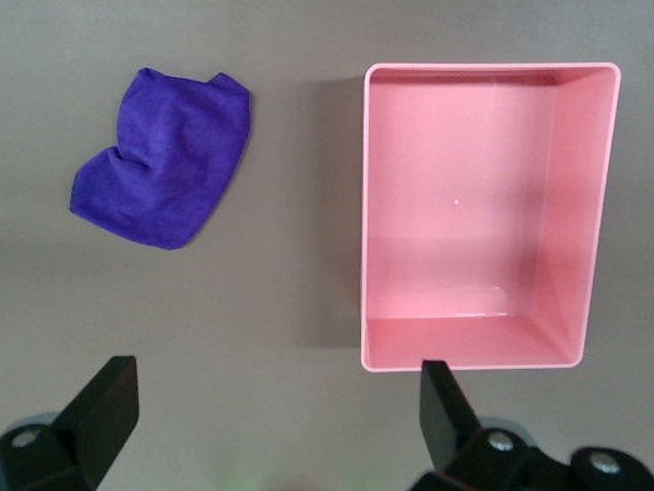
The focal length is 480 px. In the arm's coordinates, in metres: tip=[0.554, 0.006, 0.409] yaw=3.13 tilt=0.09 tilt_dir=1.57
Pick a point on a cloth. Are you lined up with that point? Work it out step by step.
Cloth: pixel (165, 157)
Spot straight below the gripper: (302, 172)
Error right in the image ~ -0.150 m
Error up in the image ~ 0.024 m
Image right, in the arm's axes = (cos(yaw), sin(yaw)) = (cos(3.13), sin(3.13)) = (-1.000, 0.012)
Image up, in the arm's axes = (-sin(yaw), cos(yaw)) = (-0.012, -1.000)
Move = error right * image right + error up * image up = -0.150 * (-1.000, 0.012) + 0.024 * (-0.012, -1.000) = (0.150, -0.026) m
New position = tip + move = (0.554, 0.006) + (0.150, -0.026) = (0.704, -0.020) m
Distance to move = sqrt(0.150**2 + (-0.026)**2) = 0.152 m
Lined up (within 0.02 m)? 0.152 >= 0.02, so no
